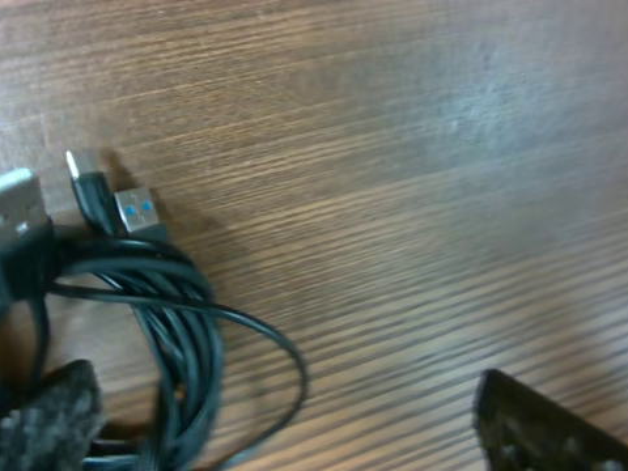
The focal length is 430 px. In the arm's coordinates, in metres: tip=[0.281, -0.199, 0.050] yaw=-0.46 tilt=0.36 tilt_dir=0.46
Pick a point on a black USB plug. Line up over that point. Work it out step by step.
Black USB plug: pixel (17, 241)
Going straight down, the gripper lands at: (251, 300)
Gap right in the picture ≈ -0.064 m
Gap up in the picture ≈ 0.030 m
Picture right, in the arm's axes = (cos(yaw), sin(yaw)) = (cos(-0.46), sin(-0.46)) = (0.896, -0.444)
Picture up, in the arm's axes = (-sin(yaw), cos(yaw)) = (0.444, 0.896)
Move = gap right × picture right + gap up × picture up = -0.064 × (0.896, -0.444) + 0.030 × (0.444, 0.896) = (-0.044, 0.055) m
Goal = tip + move = (0.281, -0.199) + (-0.044, 0.055) = (0.237, -0.144) m
Length of the move = √((-0.044)² + 0.055²) = 0.070 m
Lined up to begin with (within 0.02 m)? 0.070 ≥ 0.02, so no
